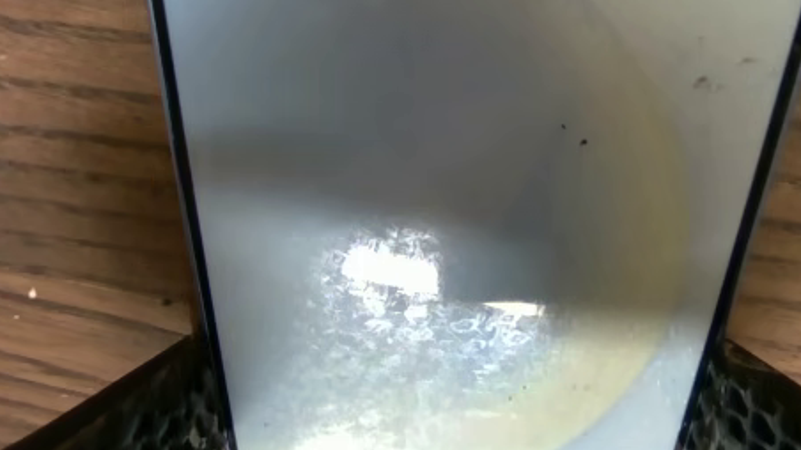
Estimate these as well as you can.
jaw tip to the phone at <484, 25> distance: 5.7 centimeters
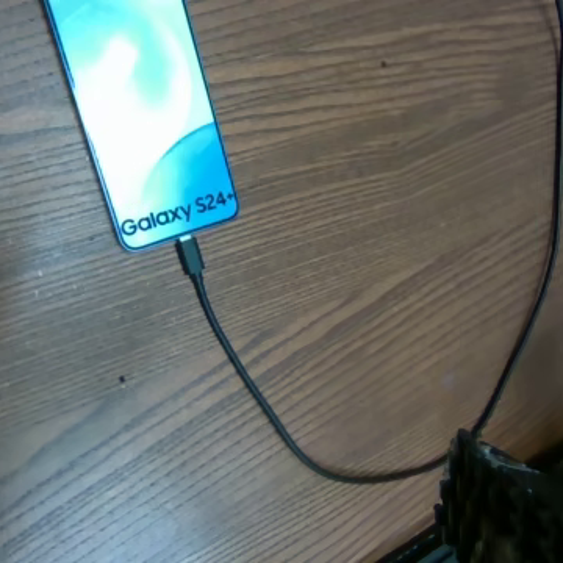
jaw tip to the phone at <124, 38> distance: 24.5 centimeters
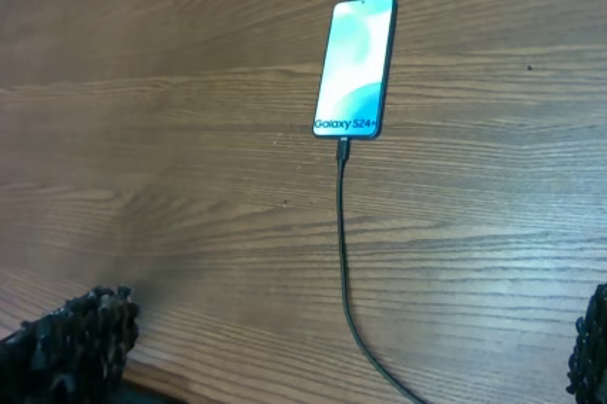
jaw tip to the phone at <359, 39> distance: 42.2 centimeters
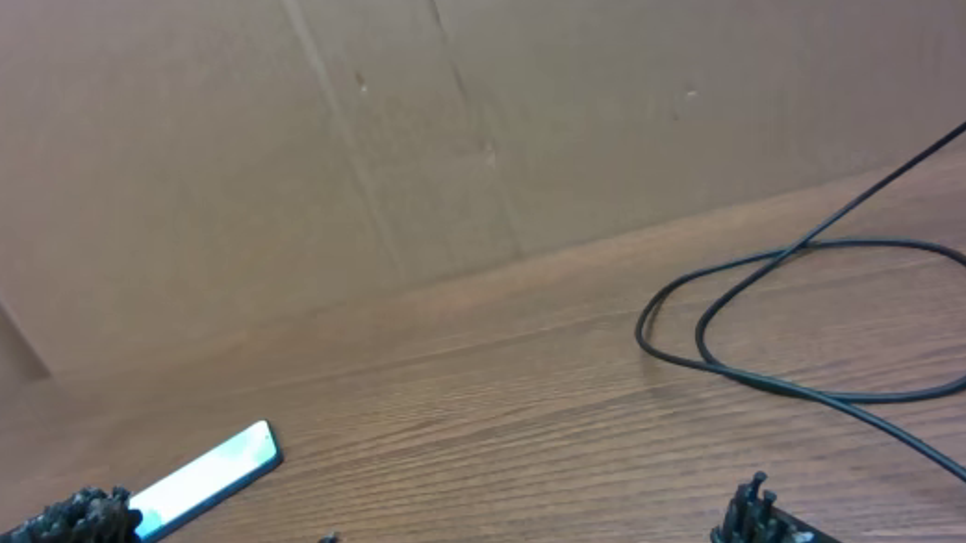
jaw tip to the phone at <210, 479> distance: 44.4 centimeters
